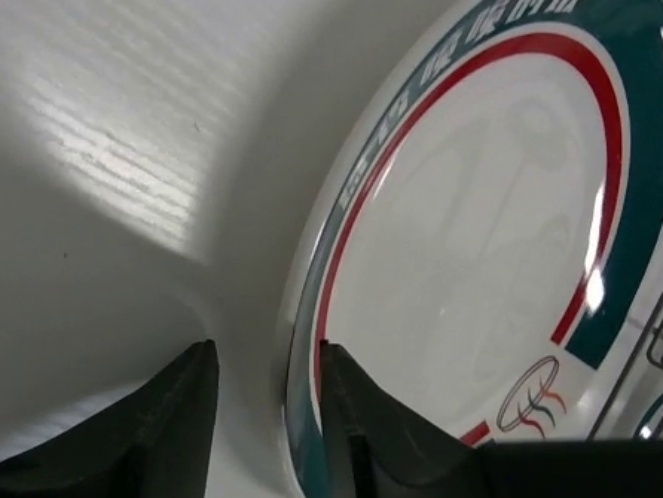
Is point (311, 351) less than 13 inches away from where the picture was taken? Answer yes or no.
yes
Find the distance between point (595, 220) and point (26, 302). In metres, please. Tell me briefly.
The distance from point (595, 220) to point (26, 302) is 0.217 metres.
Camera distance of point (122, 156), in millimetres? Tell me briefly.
Along the camera's viewing axis, point (122, 156) is 114 millimetres out.
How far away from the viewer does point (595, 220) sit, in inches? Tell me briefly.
The camera sees point (595, 220) at a depth of 9.7 inches.
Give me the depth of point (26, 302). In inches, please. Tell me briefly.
Looking through the camera, point (26, 302) is about 4.3 inches away.
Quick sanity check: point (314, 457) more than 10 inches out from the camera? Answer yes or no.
no
